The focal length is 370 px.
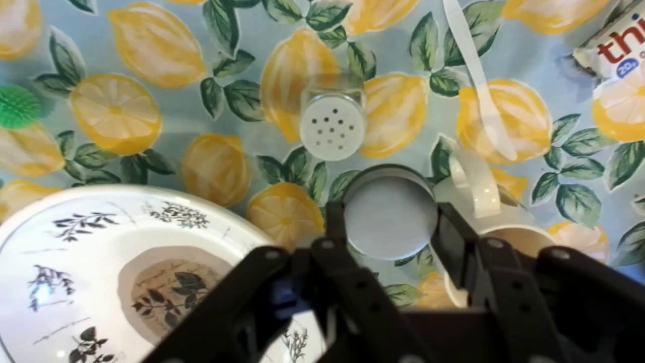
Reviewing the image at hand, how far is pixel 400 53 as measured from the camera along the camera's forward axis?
0.979ft

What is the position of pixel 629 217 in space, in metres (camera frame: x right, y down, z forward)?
(0.284, 0.033, 0.345)

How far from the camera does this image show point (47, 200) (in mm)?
291

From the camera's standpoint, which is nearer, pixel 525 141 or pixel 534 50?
pixel 534 50

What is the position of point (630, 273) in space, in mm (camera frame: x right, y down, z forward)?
(304, 91, 368)

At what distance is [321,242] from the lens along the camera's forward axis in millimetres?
126

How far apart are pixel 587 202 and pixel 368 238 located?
28.1cm

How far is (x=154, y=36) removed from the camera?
1.000ft

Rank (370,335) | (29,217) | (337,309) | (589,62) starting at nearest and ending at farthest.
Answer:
(370,335)
(337,309)
(589,62)
(29,217)

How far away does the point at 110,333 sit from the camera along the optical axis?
414 millimetres

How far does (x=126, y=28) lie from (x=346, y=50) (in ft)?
0.59

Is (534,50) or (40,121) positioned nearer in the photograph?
(534,50)

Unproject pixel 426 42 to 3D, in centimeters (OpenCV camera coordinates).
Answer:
(8.1, -11.1, 29.2)

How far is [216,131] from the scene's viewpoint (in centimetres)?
33.3

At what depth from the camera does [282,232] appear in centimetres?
36.6

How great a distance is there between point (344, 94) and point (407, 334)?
0.544 feet

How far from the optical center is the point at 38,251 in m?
0.35

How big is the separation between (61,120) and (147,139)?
80 millimetres

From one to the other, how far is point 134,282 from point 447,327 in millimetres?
387

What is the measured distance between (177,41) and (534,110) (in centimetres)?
30.3

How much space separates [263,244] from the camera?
0.31 m

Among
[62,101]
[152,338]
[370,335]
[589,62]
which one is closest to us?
[370,335]

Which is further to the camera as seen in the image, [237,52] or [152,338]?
[152,338]
